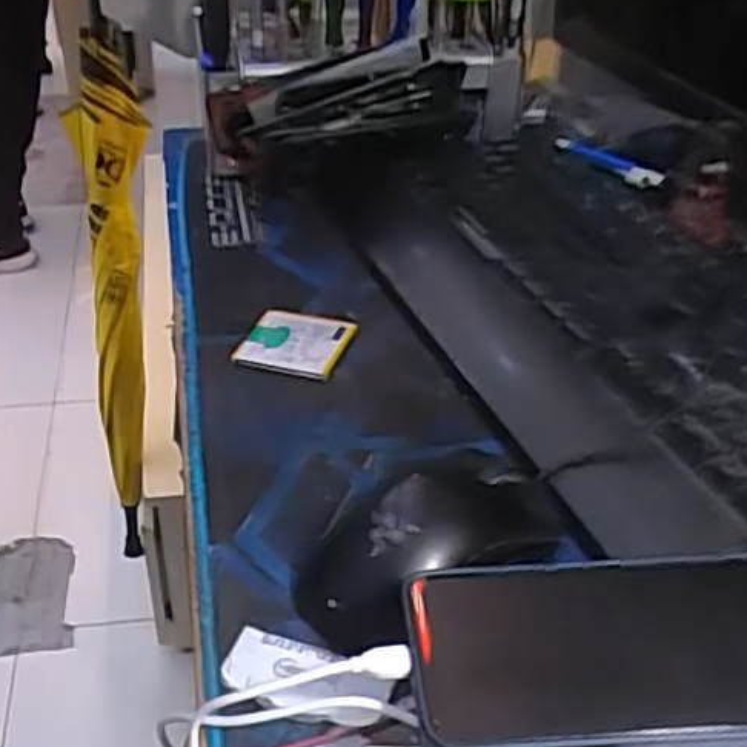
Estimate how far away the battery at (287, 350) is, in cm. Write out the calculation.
Endpoints: (231, 357), (358, 327)
Real span ≈ 7.9 cm
Span in pixels = sqrt((358 - 231)^2 + (357 - 327)^2) = 130 px
Focal length ≈ 930 px
Depth = focal length * real span / span in pixels = 930 * 7.9 / 130 = 56.5 cm
